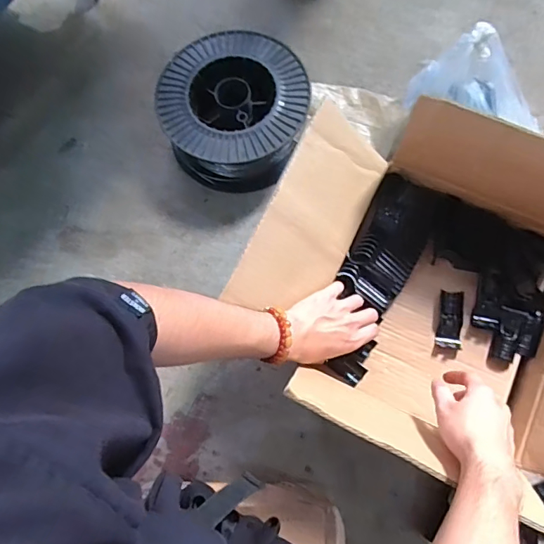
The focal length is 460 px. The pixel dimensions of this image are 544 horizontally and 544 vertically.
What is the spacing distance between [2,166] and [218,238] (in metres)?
0.411

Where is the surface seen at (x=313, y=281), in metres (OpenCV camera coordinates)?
(0.051, 0.012, 0.563)

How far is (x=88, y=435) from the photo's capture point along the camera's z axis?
0.613ft

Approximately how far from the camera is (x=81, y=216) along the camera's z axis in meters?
0.782

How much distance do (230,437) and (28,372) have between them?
50.1 centimetres

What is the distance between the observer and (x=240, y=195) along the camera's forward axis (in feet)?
2.553

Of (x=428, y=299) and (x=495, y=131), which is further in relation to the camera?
(x=428, y=299)

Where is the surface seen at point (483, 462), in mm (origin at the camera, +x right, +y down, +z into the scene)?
(172, 154, 371)

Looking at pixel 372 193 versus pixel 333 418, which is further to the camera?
pixel 372 193

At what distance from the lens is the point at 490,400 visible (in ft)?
1.485

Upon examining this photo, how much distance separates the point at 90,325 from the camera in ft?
0.939

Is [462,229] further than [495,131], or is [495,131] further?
[462,229]

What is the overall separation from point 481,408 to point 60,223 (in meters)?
0.681

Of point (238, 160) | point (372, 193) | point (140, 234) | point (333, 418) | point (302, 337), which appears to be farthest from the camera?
point (140, 234)

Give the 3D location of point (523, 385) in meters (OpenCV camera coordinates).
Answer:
(0.321, 0.145, 0.584)

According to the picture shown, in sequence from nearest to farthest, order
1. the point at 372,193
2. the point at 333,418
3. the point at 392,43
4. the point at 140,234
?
the point at 333,418 < the point at 372,193 < the point at 140,234 < the point at 392,43

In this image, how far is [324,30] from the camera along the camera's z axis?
897mm

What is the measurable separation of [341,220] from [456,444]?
295 millimetres

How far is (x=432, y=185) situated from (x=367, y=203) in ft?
0.329

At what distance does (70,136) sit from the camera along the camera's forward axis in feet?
2.752

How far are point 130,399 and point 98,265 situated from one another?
48.9cm

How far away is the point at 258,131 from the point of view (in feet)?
2.325

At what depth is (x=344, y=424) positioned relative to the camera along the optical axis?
423 mm
